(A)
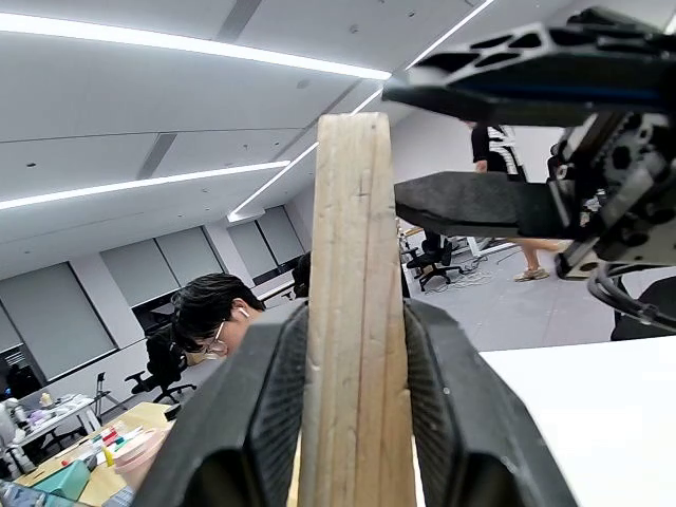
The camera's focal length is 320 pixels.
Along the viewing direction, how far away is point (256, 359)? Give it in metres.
0.066 metres

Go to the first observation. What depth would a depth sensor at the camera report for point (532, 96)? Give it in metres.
0.079 metres

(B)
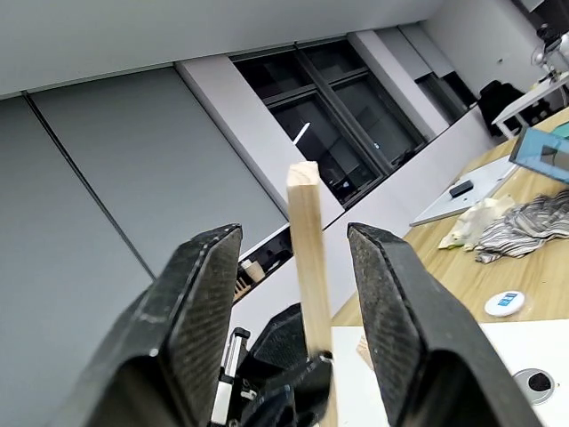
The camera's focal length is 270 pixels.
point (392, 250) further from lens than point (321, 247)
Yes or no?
no

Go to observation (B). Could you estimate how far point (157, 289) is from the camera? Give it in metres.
0.060 metres

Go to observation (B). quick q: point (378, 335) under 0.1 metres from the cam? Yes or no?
yes

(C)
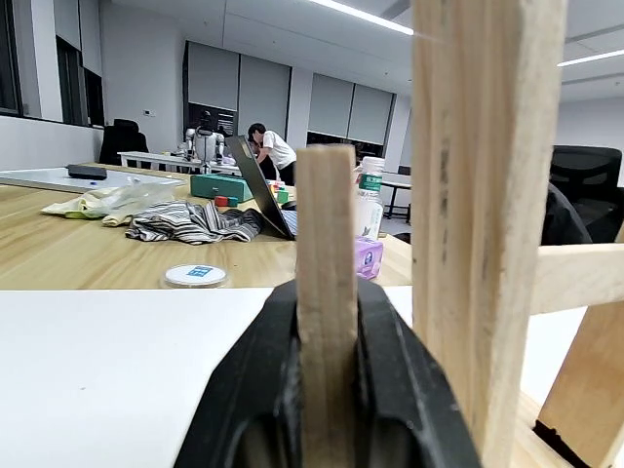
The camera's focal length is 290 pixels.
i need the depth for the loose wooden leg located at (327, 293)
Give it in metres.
0.063 metres

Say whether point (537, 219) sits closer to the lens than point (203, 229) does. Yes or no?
yes

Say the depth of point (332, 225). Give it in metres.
0.062 metres

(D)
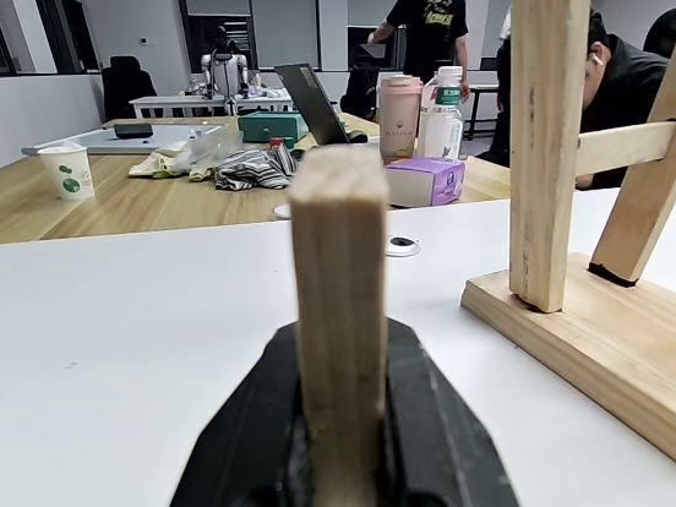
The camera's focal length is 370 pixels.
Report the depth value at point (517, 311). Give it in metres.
0.269 metres

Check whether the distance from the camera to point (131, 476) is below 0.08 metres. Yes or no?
no

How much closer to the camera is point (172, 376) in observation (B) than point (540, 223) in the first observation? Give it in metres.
0.071 metres

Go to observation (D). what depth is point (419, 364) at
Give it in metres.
0.067 metres

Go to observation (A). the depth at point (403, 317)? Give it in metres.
0.086 metres

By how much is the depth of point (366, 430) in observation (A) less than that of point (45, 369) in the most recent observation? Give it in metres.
0.172 metres

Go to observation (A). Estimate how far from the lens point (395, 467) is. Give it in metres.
0.077 metres

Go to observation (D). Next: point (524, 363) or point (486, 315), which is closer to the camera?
point (524, 363)

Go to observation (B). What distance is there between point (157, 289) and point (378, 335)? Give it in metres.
0.055 metres

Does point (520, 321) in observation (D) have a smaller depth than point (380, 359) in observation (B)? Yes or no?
no

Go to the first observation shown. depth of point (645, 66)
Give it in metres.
0.079 metres

